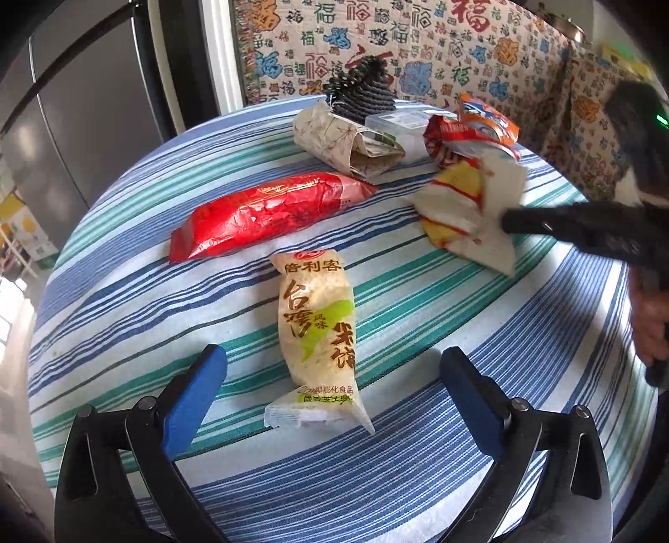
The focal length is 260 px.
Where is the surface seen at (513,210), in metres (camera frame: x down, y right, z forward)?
(-0.046, 0.126, 0.143)

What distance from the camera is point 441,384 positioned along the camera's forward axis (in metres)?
0.10

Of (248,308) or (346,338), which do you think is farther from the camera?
(248,308)

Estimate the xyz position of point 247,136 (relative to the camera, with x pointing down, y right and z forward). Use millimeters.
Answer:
(-162, -97, 256)

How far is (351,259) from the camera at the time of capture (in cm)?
14.8

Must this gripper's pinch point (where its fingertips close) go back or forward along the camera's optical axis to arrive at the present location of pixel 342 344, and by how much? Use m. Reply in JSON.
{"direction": "back", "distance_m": 0.038}

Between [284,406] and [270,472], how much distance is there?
0.118 ft

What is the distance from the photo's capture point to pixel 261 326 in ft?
0.40

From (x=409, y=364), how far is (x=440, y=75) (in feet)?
2.28

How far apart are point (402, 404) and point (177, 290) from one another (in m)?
0.14

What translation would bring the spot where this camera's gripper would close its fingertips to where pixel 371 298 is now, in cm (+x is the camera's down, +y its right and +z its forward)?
(-2.3, 2.1, 0.2)

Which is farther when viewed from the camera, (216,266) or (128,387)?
(216,266)

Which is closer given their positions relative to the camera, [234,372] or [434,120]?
[234,372]

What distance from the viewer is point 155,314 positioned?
124mm

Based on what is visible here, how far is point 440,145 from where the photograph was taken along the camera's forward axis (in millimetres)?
177

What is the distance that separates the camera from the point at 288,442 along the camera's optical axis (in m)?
0.09

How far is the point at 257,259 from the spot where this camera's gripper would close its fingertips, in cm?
6.5

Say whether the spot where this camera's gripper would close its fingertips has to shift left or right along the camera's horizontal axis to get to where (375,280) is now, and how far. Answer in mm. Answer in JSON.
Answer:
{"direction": "right", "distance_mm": 24}

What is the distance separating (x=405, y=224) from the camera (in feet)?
0.54

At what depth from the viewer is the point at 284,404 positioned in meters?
0.08

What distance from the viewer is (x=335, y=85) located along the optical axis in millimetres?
172

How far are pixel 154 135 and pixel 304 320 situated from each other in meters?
0.67

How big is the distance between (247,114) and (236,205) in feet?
0.93

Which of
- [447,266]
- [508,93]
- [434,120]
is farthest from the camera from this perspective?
[508,93]

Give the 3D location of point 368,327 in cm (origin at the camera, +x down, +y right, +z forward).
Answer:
(2.5, 1.8, 12.3)

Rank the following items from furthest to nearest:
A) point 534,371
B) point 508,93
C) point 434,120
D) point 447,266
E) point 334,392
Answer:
point 508,93 → point 434,120 → point 447,266 → point 534,371 → point 334,392

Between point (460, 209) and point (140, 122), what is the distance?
700 millimetres
